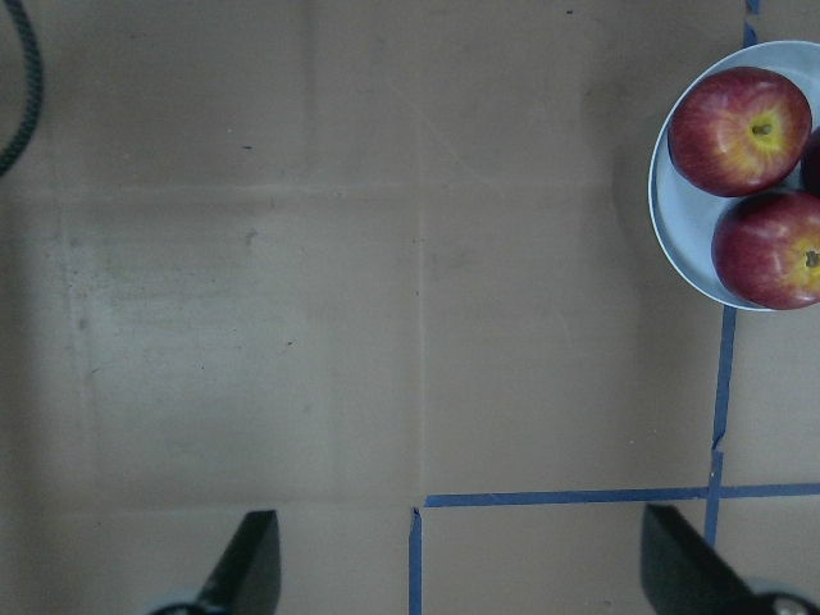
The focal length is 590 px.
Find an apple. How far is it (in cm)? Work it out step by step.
Position in the image: (741, 124)
Edge pixels: (680, 101), (797, 160)
Size in pixels = √((797 - 680)² + (160 - 101)²) = 131 px
Real size ≈ 7.8 cm
Distance from the camera = focal length × real size / size in pixels = 590 × 7.8 / 131 = 35.1 cm
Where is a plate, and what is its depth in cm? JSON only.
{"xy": [684, 233], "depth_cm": 42.8}
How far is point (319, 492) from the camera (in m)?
0.459
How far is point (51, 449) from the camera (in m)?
0.446
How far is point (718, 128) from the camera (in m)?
0.354
